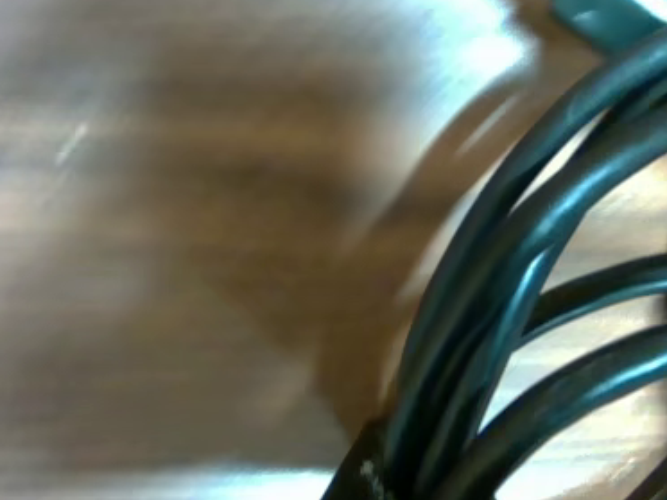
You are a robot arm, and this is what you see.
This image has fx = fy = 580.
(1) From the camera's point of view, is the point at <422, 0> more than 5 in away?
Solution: No.
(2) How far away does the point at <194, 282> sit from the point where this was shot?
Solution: About 9.0 cm.
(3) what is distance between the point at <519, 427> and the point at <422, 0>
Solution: About 5.9 cm.
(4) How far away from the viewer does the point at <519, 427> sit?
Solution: About 6.9 cm.
